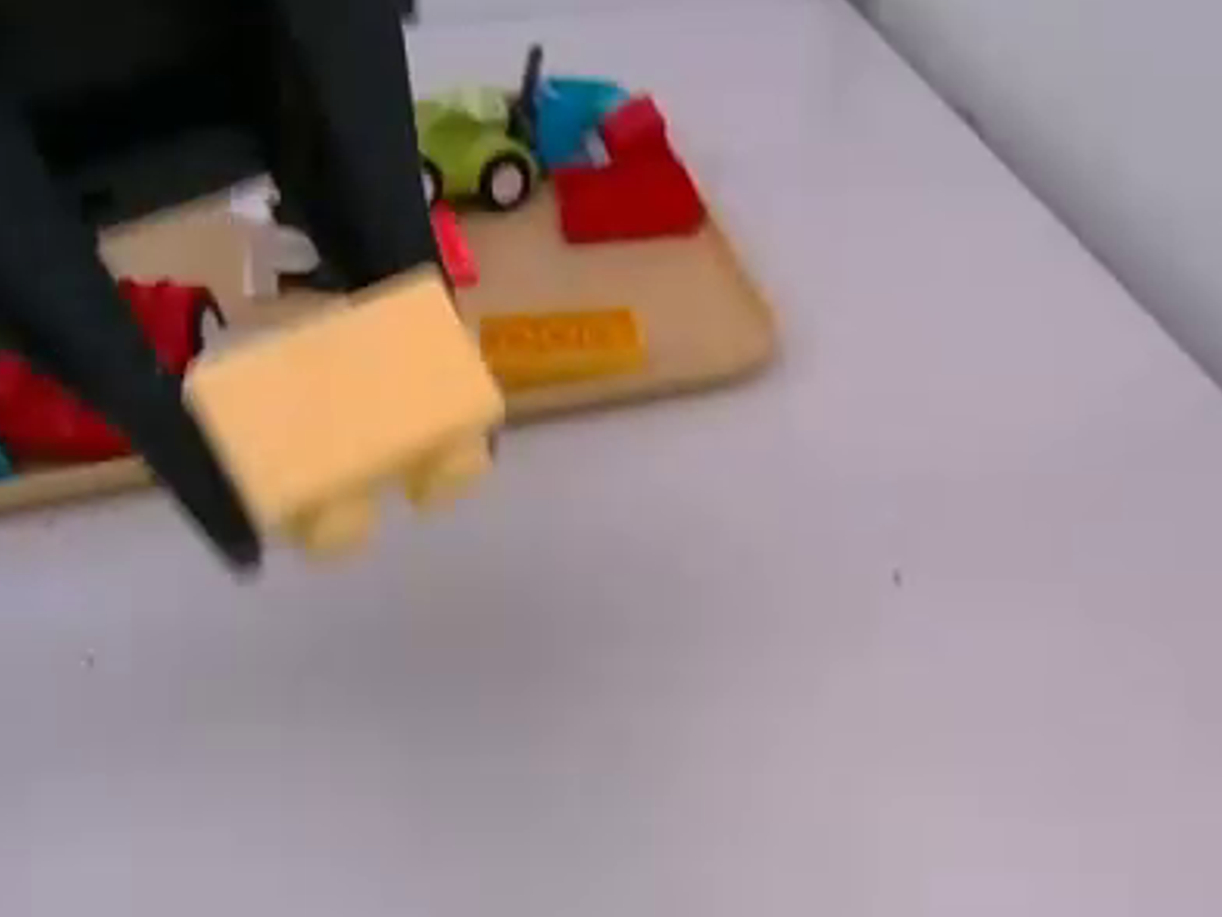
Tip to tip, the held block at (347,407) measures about 3.4 centimetres.
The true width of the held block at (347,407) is 2.4 centimetres.
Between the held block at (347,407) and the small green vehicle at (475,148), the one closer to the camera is the held block.
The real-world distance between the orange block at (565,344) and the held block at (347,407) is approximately 33.5 centimetres.
